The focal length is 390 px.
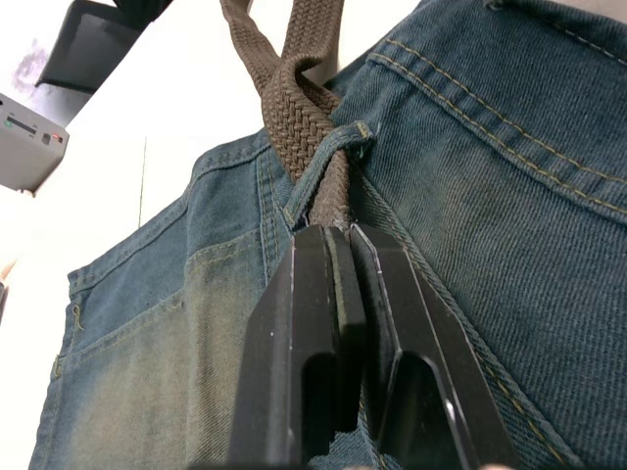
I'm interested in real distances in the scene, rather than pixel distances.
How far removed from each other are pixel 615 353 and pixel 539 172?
0.047 meters

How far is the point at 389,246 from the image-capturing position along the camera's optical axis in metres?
0.076

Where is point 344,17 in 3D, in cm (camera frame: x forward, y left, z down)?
(20.3, -1.8, -11.5)

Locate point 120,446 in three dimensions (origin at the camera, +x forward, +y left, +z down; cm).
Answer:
(19.4, 9.6, 10.7)

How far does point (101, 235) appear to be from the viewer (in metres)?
0.337

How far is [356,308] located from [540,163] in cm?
7.4

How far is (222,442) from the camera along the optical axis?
0.147 metres

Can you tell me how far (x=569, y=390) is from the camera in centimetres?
8.3

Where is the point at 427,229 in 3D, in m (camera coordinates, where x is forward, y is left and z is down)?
(0.117, -0.035, -0.001)

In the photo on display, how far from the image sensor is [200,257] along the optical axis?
200 millimetres

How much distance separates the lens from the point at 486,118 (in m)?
0.117

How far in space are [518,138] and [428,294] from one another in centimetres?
6.9

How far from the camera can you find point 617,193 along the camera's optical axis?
89 mm

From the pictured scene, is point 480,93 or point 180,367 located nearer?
point 480,93

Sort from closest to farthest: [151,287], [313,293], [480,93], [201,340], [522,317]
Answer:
1. [313,293]
2. [522,317]
3. [480,93]
4. [201,340]
5. [151,287]

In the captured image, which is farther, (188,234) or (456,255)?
(188,234)

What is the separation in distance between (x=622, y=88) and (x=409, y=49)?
66 mm

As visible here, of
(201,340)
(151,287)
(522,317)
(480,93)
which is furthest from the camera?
(151,287)

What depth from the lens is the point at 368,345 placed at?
0.214 feet

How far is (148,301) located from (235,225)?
0.259ft

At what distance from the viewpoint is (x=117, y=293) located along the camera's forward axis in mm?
258

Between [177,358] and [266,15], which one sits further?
[266,15]

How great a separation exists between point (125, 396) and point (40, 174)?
1.612ft
